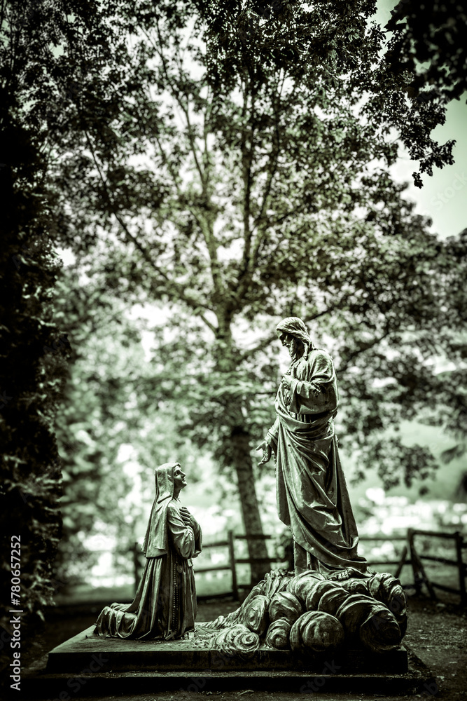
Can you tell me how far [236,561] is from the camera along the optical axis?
36.4 feet

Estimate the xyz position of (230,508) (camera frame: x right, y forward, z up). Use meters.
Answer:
(-0.08, 17.00, -4.78)

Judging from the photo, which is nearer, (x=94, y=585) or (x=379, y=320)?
(x=379, y=320)

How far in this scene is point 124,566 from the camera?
731 inches

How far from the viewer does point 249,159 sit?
462 inches

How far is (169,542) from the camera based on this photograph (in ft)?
21.3

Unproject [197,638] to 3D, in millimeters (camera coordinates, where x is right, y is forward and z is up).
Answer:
(-392, 6176, -3166)

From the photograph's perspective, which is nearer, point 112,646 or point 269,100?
point 112,646

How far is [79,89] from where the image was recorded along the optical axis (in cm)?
1098

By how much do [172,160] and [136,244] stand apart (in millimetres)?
2121

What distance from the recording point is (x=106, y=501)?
18422 mm

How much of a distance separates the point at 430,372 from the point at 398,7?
10.3m

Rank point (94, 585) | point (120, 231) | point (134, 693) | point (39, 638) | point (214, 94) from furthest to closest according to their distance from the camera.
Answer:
1. point (94, 585)
2. point (120, 231)
3. point (214, 94)
4. point (39, 638)
5. point (134, 693)

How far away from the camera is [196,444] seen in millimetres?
14102

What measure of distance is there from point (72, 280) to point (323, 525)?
1040 cm

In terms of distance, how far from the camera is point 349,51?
774 centimetres

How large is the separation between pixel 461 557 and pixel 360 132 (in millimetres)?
7999

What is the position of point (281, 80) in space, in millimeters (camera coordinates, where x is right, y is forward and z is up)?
(931, 10836, 5204)

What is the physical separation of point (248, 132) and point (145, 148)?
241 centimetres

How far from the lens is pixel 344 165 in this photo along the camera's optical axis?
35.9 feet

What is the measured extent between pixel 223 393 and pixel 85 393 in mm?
6874

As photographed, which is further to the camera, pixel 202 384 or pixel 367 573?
pixel 202 384

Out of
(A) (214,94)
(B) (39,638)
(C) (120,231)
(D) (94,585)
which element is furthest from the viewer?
(D) (94,585)
